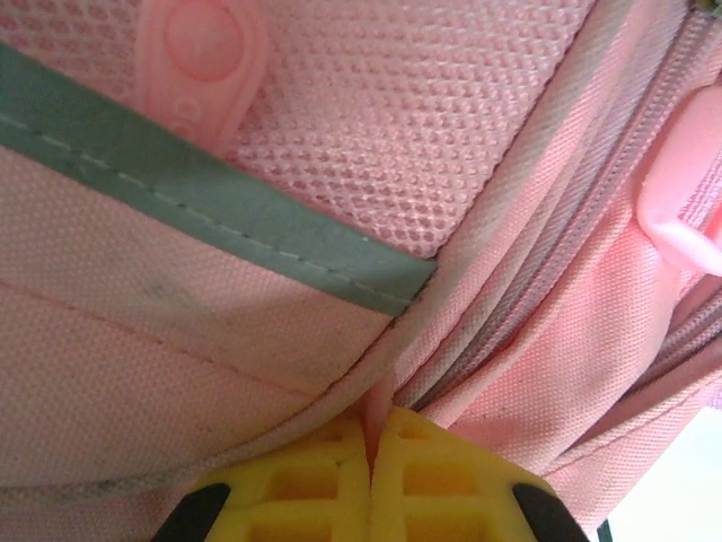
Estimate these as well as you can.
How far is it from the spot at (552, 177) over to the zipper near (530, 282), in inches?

0.8 inches.

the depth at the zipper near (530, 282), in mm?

85 millimeters.

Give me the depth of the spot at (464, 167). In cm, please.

6.4 centimeters.

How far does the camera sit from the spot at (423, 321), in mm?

73 millimeters.

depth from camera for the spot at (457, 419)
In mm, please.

93 millimeters.

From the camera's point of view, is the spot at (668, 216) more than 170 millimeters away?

Nope.

